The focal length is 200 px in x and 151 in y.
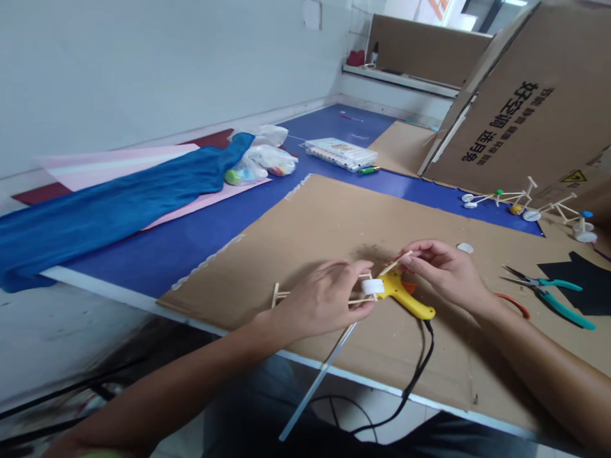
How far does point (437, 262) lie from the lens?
0.234 metres

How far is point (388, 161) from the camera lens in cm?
66.2

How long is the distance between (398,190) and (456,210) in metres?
0.188

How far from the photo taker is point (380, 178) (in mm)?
596

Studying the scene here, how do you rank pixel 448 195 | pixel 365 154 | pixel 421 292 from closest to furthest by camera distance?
pixel 421 292
pixel 448 195
pixel 365 154

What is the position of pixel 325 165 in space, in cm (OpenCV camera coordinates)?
(6.7, -27.1, 64.8)

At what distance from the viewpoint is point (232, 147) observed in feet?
1.822

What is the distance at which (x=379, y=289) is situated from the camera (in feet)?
0.890

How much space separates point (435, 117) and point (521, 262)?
3.718ft

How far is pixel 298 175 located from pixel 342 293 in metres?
0.491

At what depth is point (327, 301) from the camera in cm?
22.7

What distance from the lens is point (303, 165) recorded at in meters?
0.660

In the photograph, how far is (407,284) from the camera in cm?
30.8

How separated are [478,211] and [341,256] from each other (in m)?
0.474

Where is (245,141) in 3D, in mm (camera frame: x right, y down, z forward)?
(-136, -284, 544)

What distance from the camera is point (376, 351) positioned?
0.259 meters

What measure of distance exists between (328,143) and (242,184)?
33.6cm

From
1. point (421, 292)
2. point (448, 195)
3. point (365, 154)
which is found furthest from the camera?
point (365, 154)

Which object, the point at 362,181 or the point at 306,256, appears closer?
the point at 306,256

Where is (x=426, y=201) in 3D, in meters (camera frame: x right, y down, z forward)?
(0.353, -0.109, 0.518)

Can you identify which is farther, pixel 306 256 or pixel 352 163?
pixel 352 163

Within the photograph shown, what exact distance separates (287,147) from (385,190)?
38.6 cm
